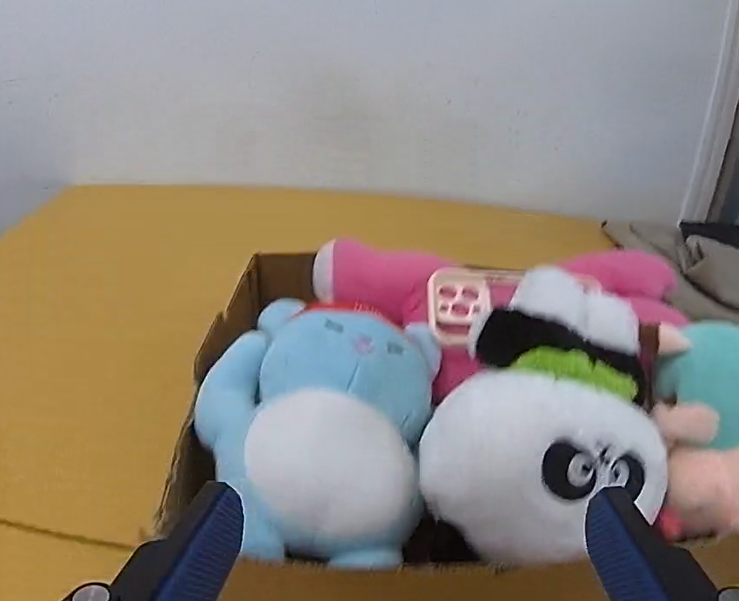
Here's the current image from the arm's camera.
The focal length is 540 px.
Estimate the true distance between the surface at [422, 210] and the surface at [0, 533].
Just about 812 mm.

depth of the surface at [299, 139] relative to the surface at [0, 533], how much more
That's about 659 mm.

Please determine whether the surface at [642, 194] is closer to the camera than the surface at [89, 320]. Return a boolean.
false

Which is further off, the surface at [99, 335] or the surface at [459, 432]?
It would be the surface at [99, 335].

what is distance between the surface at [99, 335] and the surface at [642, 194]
They're about 1014 mm apart.

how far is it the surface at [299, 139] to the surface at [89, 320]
They're about 547 mm apart.

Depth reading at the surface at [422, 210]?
About 943 mm from the camera.

